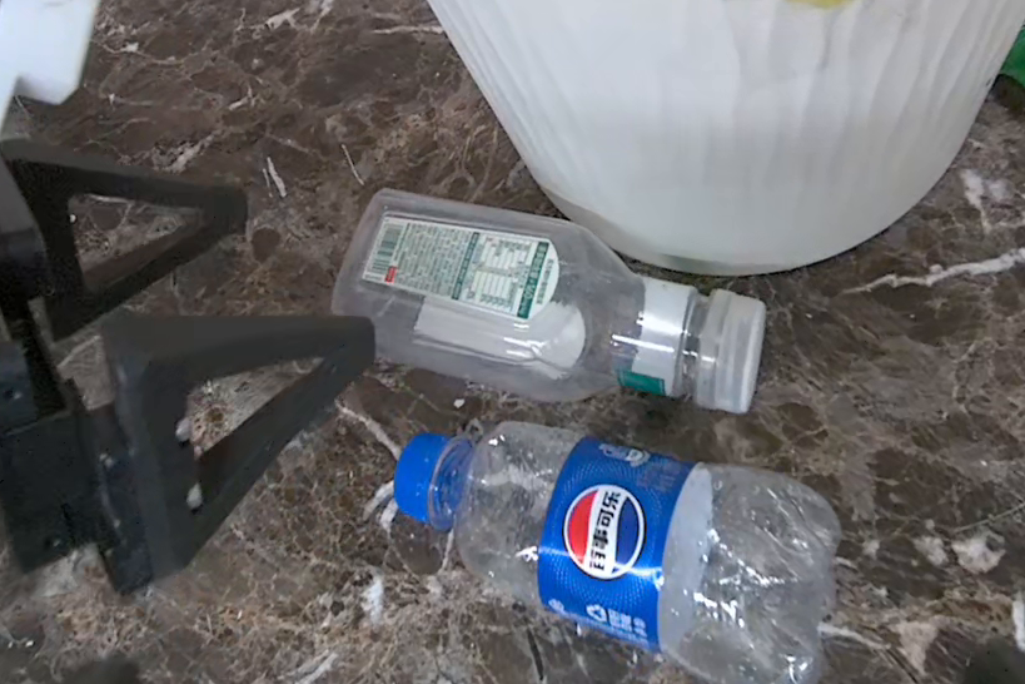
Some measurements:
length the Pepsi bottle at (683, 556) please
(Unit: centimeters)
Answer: 15.2
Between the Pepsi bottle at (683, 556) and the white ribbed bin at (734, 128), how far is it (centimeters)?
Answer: 12.1
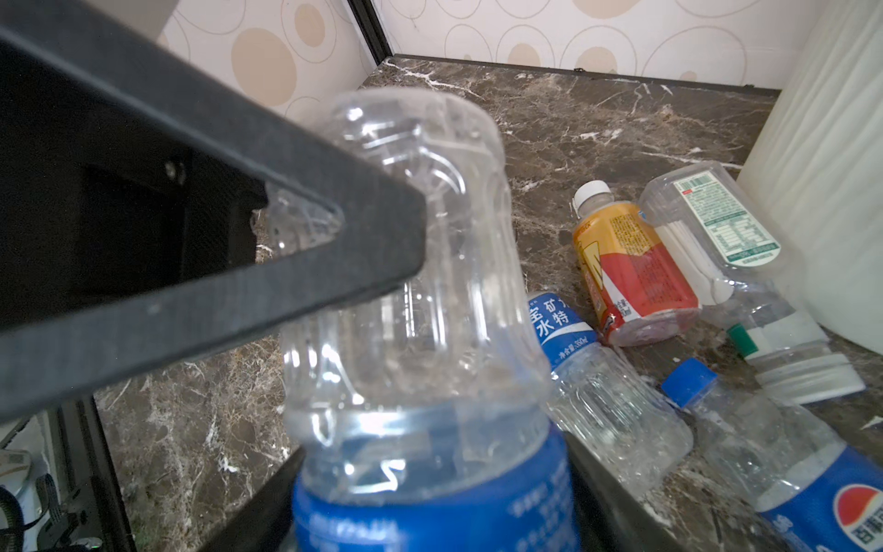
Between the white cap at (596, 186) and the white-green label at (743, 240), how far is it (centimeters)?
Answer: 10.8
